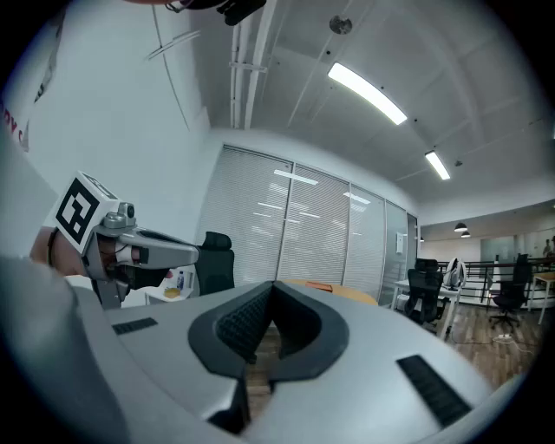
**Question:** depth of pixel x=292, y=115
**Answer:** 6 ft

**Question:** Checking: how far is pixel x=307, y=124 from pixel x=329, y=272?
**Answer:** 9 ft

**Question:** Say the depth of pixel x=329, y=272.
**Answer:** 6 ft

**Question:** does the camera sit more than 13 ft from pixel x=361, y=127
(yes/no)
**Answer:** no

**Question:** Is pixel x=184, y=238 nearer to the point the photo was taken from than pixel x=214, y=168? (yes/no)
**Answer:** yes

